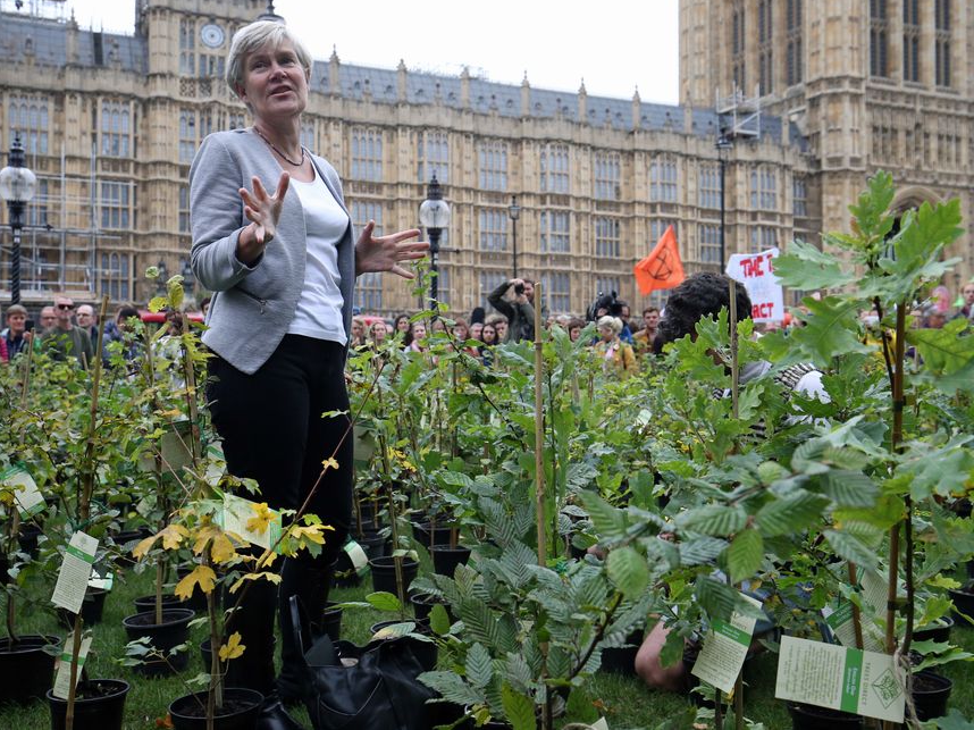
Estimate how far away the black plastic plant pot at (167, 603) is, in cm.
362.4
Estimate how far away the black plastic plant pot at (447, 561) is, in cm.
395.1
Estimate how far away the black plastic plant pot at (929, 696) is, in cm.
232.4
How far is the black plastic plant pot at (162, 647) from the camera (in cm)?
315.6
